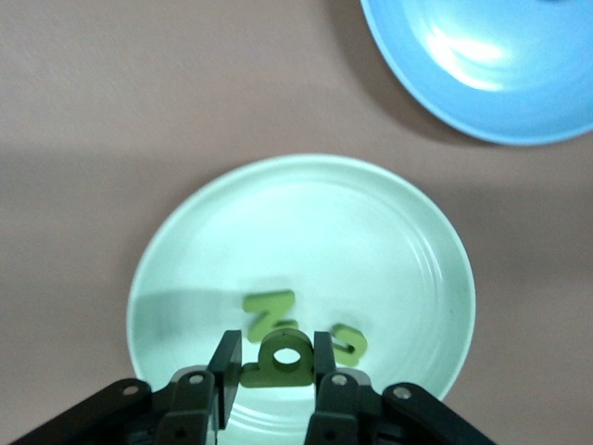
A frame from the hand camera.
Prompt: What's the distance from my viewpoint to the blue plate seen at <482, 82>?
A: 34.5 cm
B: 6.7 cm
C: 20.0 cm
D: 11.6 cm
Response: C: 20.0 cm

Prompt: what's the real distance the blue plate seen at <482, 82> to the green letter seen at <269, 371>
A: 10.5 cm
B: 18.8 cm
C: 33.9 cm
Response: B: 18.8 cm

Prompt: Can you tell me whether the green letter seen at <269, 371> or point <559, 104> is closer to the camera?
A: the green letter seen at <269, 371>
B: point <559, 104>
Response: A: the green letter seen at <269, 371>

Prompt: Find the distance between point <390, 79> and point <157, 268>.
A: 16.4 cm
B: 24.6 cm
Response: A: 16.4 cm

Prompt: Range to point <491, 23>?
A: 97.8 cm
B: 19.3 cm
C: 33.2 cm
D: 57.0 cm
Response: B: 19.3 cm

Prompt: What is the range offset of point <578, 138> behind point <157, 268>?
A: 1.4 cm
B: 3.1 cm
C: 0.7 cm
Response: B: 3.1 cm

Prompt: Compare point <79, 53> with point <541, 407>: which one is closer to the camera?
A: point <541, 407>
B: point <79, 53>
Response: B: point <79, 53>

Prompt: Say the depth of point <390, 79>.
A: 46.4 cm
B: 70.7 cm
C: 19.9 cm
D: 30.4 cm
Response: C: 19.9 cm

